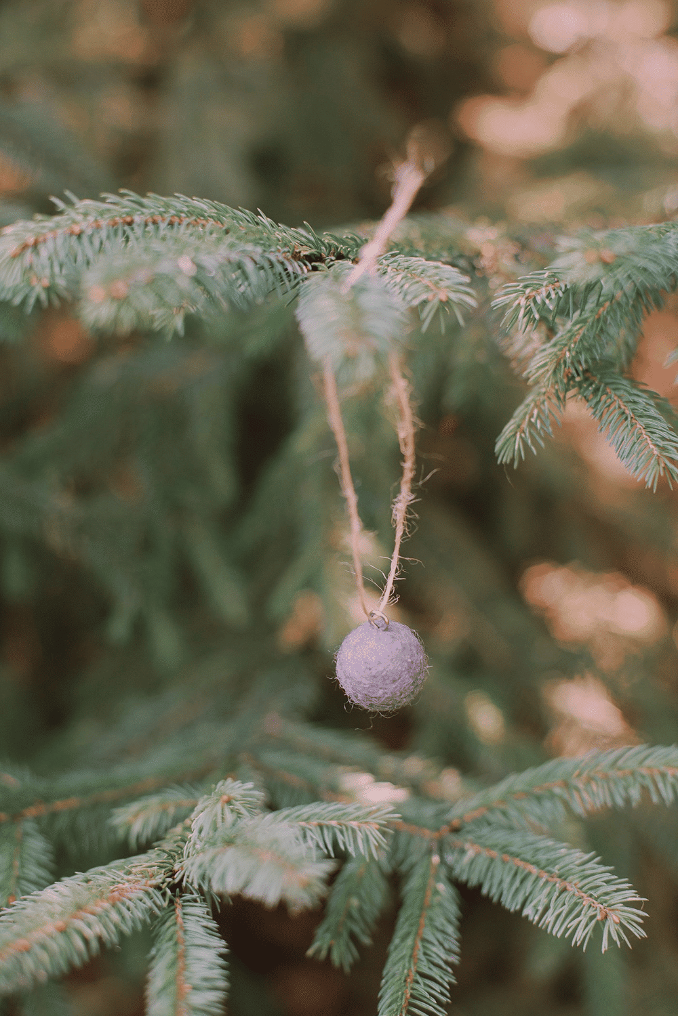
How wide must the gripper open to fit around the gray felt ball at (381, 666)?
2.2 centimeters
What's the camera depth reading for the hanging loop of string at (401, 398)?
17.4 centimeters
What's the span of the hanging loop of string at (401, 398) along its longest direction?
11.0 centimeters
